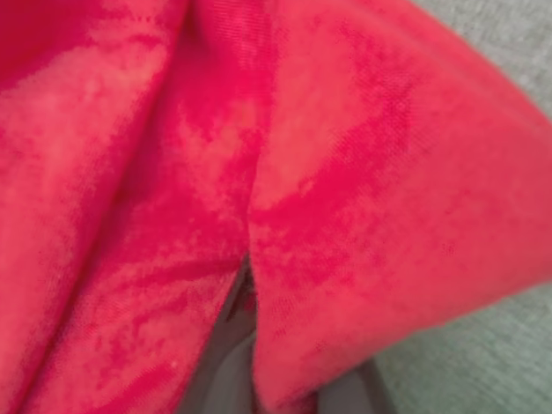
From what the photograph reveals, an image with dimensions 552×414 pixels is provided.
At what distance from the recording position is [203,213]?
0.100 m

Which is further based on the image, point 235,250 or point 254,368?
point 235,250

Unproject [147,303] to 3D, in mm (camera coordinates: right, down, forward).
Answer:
(-29, 22, 98)

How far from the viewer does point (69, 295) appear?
99 millimetres

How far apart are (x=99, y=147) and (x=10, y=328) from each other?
4.6 centimetres

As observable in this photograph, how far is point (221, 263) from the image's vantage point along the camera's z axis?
0.318ft

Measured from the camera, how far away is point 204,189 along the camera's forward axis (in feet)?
0.329

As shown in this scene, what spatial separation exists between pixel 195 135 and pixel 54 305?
0.050 metres

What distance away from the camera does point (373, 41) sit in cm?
7.8

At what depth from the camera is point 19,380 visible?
0.097 meters

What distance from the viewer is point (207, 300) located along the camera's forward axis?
9.6 centimetres

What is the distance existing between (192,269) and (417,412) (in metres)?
0.057

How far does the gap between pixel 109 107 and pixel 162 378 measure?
61mm

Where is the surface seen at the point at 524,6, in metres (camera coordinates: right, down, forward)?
(0.046, -0.037, 0.081)

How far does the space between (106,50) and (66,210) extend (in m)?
0.037

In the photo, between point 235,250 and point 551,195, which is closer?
point 551,195

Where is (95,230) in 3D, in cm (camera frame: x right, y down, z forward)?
(-4.2, 0.5, 9.9)

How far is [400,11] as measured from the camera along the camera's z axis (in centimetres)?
8.7

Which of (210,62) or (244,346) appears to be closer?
(244,346)

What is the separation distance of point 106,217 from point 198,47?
4.5 cm

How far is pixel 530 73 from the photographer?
0.264 ft
